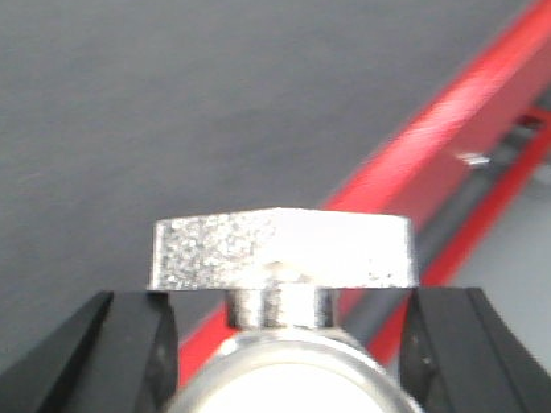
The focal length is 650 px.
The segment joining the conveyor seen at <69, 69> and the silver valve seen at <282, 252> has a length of 0.53 m.
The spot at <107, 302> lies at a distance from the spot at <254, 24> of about 0.55 m.
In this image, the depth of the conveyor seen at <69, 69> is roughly 0.59 m.
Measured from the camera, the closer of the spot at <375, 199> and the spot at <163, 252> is the spot at <163, 252>.
